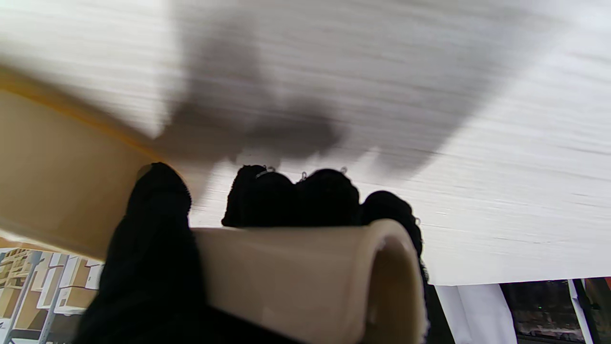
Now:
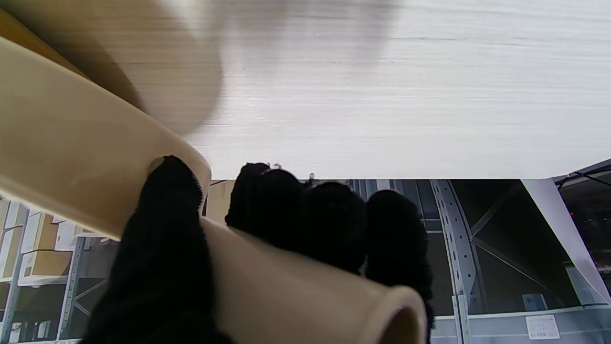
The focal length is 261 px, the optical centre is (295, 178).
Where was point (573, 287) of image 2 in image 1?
out of view
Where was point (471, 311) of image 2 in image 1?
out of view
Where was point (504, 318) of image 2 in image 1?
out of view
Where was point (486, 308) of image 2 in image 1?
out of view
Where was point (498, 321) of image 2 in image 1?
out of view
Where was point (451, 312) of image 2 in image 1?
out of view
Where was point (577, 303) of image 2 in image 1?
out of view
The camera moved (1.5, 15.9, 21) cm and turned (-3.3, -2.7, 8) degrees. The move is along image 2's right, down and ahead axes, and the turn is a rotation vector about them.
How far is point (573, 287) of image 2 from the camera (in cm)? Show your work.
Match in image 1: out of view, so can't triangulate
Estimated depth ≈ 39.6 cm
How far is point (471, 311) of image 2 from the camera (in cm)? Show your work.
Match in image 1: out of view, so can't triangulate
Estimated depth ≈ 38.8 cm
